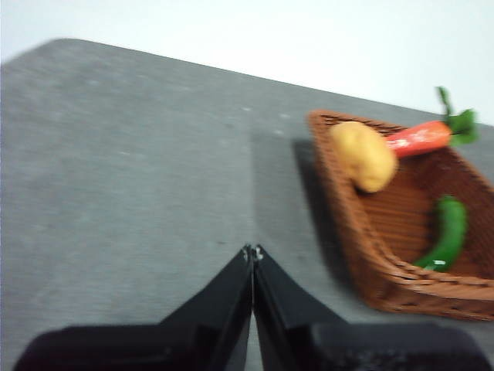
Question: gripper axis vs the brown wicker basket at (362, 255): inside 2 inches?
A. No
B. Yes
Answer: A. No

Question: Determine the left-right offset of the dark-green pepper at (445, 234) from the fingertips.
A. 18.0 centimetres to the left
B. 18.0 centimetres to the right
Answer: B. 18.0 centimetres to the right

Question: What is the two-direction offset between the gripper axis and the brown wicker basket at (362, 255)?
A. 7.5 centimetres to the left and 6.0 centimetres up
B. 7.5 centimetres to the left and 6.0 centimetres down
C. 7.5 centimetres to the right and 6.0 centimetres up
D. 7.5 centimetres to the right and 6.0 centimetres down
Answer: D. 7.5 centimetres to the right and 6.0 centimetres down

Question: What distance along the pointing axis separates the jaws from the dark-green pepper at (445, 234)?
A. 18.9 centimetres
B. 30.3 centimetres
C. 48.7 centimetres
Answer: A. 18.9 centimetres

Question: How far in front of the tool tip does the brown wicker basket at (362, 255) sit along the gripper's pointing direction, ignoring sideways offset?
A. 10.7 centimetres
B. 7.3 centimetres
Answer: A. 10.7 centimetres

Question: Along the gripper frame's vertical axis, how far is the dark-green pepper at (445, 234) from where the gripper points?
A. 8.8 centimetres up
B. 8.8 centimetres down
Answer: B. 8.8 centimetres down

